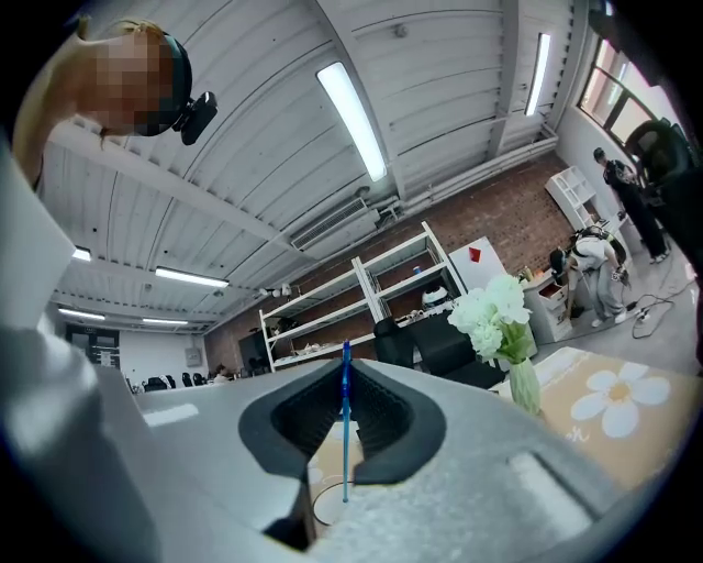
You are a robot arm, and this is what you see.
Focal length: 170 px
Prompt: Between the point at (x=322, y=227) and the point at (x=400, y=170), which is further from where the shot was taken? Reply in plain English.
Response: Probably the point at (x=322, y=227).

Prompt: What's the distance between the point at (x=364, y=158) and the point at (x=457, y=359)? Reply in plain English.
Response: roughly 2.00 m

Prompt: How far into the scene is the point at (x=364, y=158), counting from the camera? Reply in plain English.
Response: I'd estimate 1.39 m.

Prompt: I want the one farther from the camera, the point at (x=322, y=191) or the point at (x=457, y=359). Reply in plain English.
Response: The point at (x=322, y=191) is the more distant one.

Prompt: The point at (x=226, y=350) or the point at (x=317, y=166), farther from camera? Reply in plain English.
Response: The point at (x=226, y=350), it's more distant.

